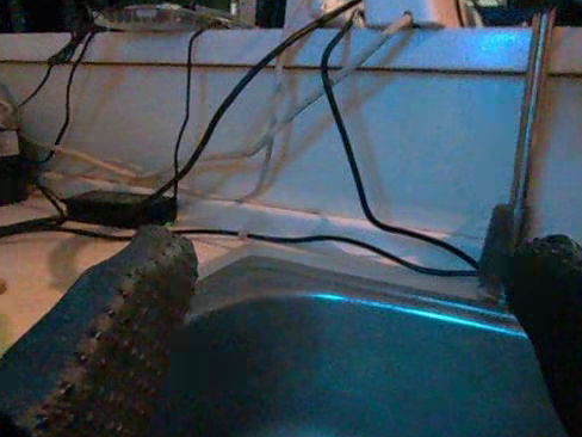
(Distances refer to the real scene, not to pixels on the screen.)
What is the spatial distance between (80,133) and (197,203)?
0.695 feet

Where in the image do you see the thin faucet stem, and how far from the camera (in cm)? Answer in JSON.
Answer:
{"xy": [526, 112], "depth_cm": 35.7}

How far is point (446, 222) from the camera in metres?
0.460

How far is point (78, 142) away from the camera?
0.684m

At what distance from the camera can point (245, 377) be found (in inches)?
16.93

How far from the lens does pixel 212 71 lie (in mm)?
538

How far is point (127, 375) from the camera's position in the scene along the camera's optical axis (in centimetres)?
7.0

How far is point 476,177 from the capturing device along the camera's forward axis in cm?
43.1

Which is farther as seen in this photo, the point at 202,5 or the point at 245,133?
the point at 202,5

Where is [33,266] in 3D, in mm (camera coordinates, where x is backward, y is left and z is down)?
(-485, 252, 47)

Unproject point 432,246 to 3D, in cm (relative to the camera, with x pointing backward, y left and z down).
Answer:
(-46.5, -13.9, 2.7)

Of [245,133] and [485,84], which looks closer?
[485,84]

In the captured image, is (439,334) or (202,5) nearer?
(439,334)

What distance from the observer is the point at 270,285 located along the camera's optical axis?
0.446 m

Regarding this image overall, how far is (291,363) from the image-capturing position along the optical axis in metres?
0.439

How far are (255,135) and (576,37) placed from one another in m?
0.322

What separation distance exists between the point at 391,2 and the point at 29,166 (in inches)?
22.31

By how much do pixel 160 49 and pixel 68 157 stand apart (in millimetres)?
243

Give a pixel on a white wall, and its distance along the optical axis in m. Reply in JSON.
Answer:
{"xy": [419, 146], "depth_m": 0.450}
